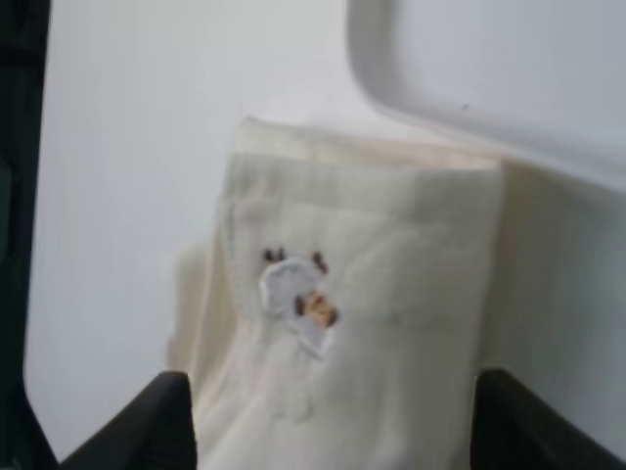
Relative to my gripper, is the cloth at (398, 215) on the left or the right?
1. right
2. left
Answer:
1. right
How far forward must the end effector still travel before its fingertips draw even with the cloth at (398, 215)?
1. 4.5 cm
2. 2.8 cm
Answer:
1. 4.5 cm
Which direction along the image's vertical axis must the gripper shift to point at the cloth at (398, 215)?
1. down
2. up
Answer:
2. up
